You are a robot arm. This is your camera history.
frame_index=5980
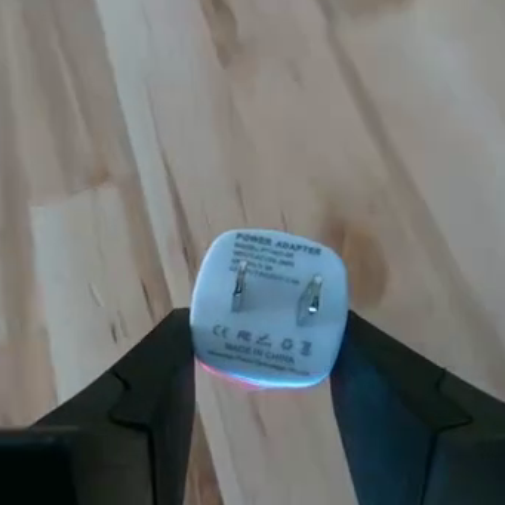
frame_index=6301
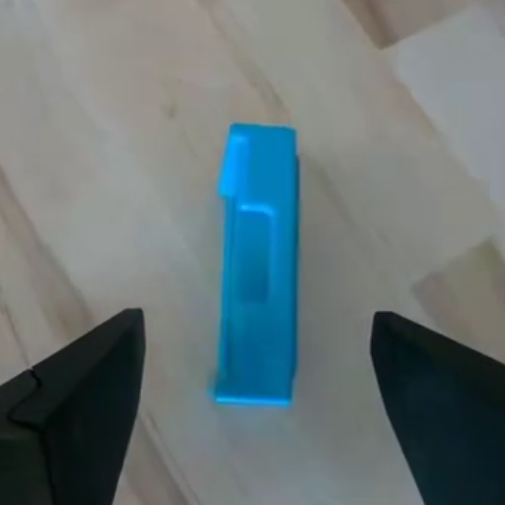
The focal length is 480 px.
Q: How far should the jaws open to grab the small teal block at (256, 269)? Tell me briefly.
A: Around 1.6 centimetres, I'd say.
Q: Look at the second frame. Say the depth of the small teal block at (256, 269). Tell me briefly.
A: Close to 10.3 centimetres.
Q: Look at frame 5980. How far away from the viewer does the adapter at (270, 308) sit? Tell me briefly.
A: 9.4 centimetres, roughly.
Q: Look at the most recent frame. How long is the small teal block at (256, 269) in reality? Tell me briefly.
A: 6.1 centimetres or so.
